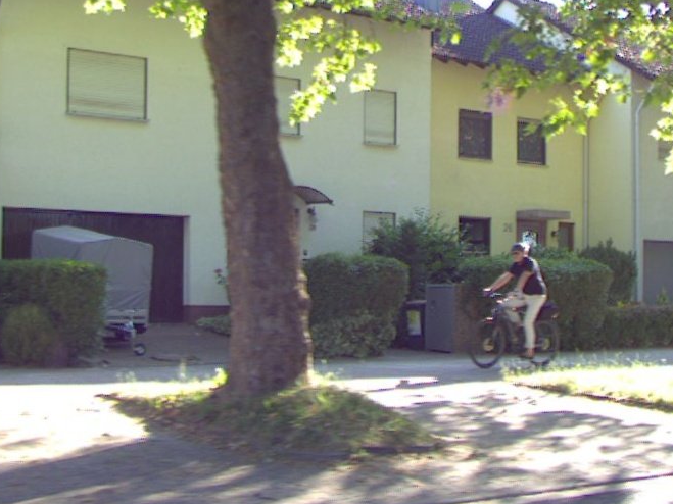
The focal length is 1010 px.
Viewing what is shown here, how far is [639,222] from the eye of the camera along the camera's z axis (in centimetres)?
2880

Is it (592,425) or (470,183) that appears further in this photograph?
(470,183)

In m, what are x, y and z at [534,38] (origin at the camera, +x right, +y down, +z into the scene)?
(2.30, -2.41, 12.06)

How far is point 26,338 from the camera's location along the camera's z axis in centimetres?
1379

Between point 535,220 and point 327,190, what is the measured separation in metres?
8.05

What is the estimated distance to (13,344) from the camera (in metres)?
13.9

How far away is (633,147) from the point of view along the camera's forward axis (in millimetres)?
28712

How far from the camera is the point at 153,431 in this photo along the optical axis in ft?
27.3

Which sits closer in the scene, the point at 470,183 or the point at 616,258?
the point at 616,258

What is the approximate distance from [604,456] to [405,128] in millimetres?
16866

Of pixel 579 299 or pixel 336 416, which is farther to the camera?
pixel 579 299

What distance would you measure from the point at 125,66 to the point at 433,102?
9203 millimetres

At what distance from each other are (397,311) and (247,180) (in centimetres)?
1137

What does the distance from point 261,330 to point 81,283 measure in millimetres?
6406

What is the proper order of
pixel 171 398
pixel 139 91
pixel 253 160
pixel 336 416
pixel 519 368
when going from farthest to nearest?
pixel 139 91 > pixel 519 368 > pixel 171 398 > pixel 253 160 > pixel 336 416

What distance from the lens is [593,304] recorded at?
20.8 meters

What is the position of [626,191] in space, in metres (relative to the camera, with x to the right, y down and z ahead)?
(7.91, -1.59, 28.49)

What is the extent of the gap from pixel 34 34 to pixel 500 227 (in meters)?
13.9

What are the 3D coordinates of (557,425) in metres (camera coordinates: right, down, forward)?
(2.02, 1.55, 9.48)

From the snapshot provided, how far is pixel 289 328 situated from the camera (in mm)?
8665

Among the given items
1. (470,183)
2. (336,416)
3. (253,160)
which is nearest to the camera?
(336,416)

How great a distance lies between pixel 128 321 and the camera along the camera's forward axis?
15.9 meters

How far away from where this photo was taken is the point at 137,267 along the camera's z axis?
16.8m
